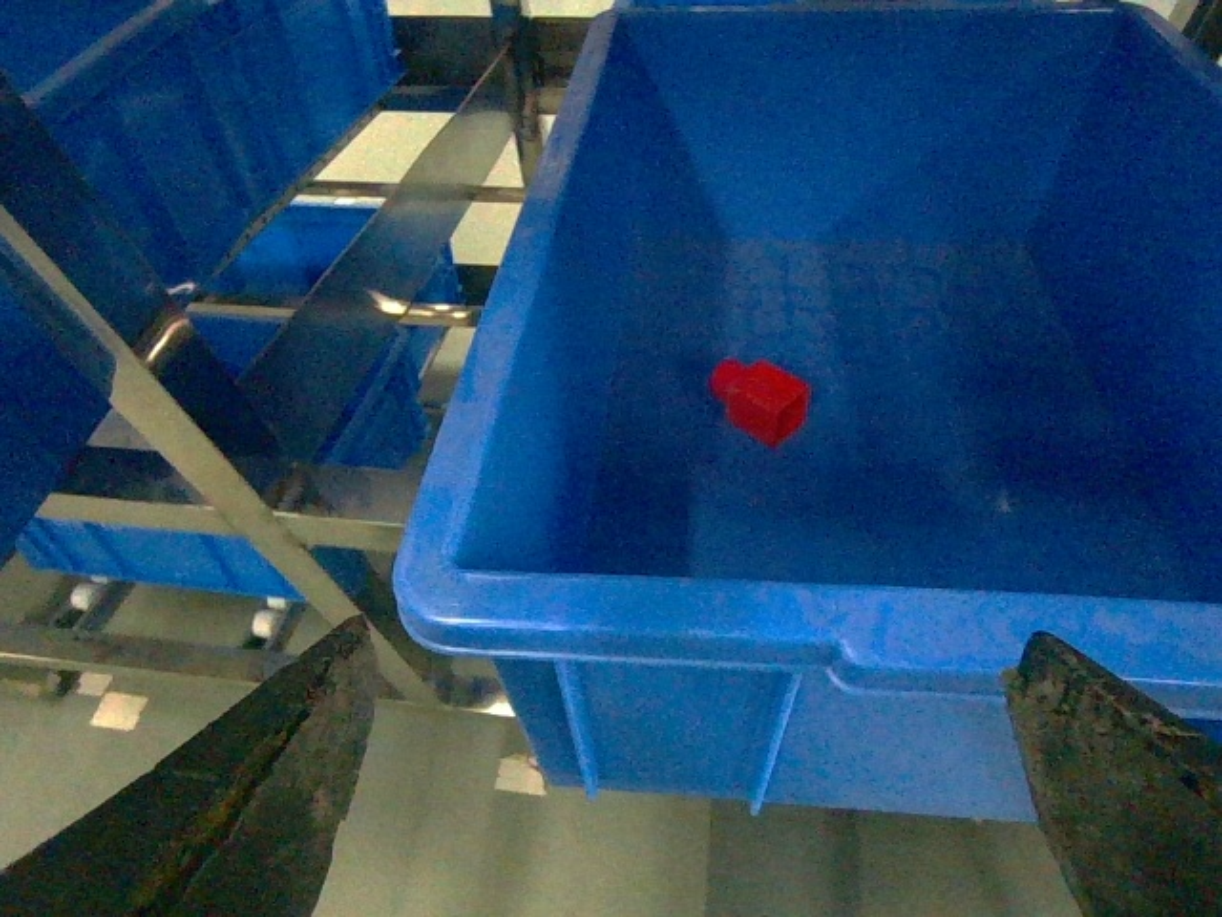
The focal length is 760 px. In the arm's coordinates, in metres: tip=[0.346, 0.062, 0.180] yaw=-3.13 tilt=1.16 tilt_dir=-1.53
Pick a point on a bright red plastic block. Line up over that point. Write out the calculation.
Bright red plastic block: pixel (766, 400)
Going straight down, the gripper lands at: (688, 902)
Offset right in the image ≈ 0.053 m
Offset up in the image ≈ 0.260 m
Image right, in the arm's axes = (cos(yaw), sin(yaw)) = (cos(-3.13), sin(-3.13)) = (-1.000, -0.012)
Image up, in the arm's axes = (-sin(yaw), cos(yaw)) = (0.012, -1.000)
Move = offset right · image right + offset up · image up = 0.053 · (-1.000, -0.012) + 0.260 · (0.012, -1.000) = (-0.050, -0.261) m
Target = tip + move = (0.346, 0.062) + (-0.050, -0.261) = (0.296, -0.199) m
Distance to move = √((-0.050)² + (-0.261)²) = 0.266 m
Lined up before the move (within 0.02 m)? 0.266 ≥ 0.02, so no
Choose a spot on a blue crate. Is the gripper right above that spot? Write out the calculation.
Blue crate: pixel (592, 524)
Going straight down, the gripper lands at: (688, 902)
Offset right in the image ≈ -0.049 m
Offset up in the image ≈ 0.190 m
Image right, in the arm's axes = (cos(yaw), sin(yaw)) = (cos(-3.13), sin(-3.13)) = (-1.000, -0.012)
Image up, in the arm's axes = (-sin(yaw), cos(yaw)) = (0.012, -1.000)
Move = offset right · image right + offset up · image up = -0.049 · (-1.000, -0.012) + 0.190 · (0.012, -1.000) = (0.051, -0.189) m
Target = tip + move = (0.346, 0.062) + (0.051, -0.189) = (0.397, -0.127) m
Distance to move = √(0.051² + (-0.189)²) = 0.196 m
Lined up (within 0.02 m)? 0.196 ≥ 0.02, so no
